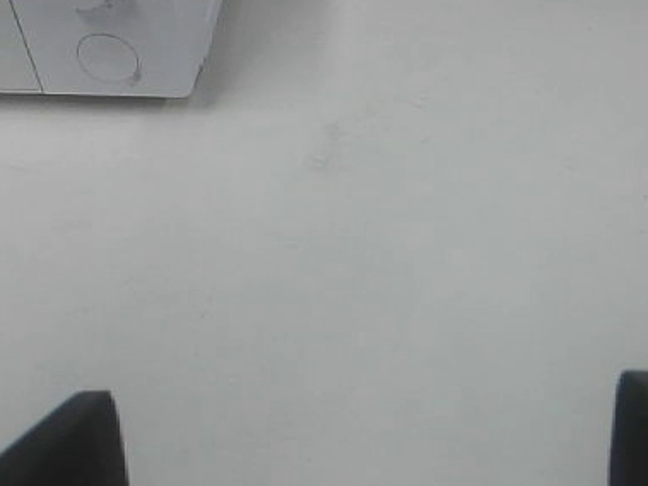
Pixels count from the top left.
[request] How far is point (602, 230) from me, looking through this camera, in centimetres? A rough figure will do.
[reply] 48
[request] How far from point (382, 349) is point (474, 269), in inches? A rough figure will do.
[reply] 3
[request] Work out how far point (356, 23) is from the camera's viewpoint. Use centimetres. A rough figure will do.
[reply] 60
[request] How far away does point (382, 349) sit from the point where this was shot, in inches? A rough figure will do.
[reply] 17
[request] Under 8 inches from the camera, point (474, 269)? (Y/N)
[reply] N
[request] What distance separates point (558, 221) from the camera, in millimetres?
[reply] 481
